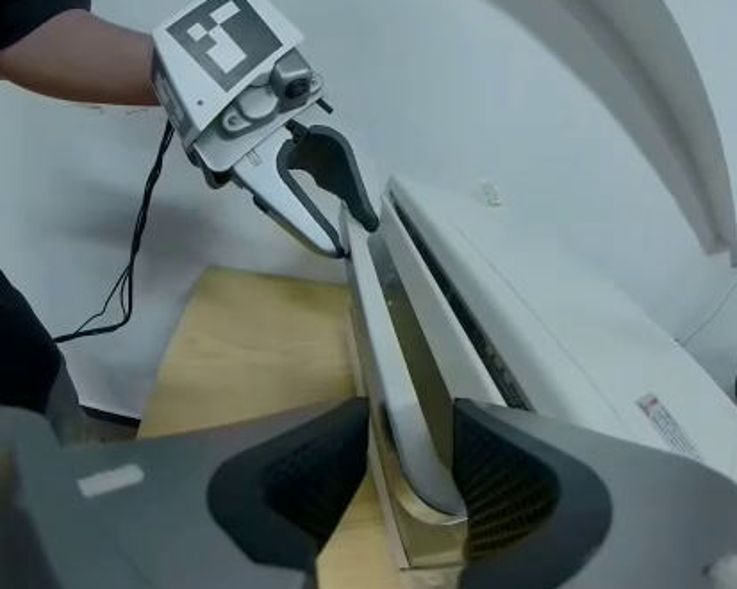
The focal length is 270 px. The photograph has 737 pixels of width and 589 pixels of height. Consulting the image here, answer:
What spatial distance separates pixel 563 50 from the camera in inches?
12.21

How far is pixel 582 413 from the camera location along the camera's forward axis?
95mm

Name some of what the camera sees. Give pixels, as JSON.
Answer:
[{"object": "bar", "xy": [397, 343]}]

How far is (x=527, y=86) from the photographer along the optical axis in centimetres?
35.9

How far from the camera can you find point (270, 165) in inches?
6.79

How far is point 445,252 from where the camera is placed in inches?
6.91

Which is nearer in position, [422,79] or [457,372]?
[457,372]

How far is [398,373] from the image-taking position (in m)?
0.123

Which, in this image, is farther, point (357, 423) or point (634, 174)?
point (634, 174)

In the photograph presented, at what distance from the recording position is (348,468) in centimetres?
9.6

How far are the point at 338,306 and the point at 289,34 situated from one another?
0.434 meters

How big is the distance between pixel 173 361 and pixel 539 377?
411 millimetres

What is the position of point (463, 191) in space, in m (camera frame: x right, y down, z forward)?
(0.181, -0.201, 0.481)

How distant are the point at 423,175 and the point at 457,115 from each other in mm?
124

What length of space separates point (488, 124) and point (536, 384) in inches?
18.77

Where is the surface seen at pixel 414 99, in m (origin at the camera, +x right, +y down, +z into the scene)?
(0.066, -0.314, 0.366)

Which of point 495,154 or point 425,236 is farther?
point 495,154

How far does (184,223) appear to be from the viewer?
44.0 cm
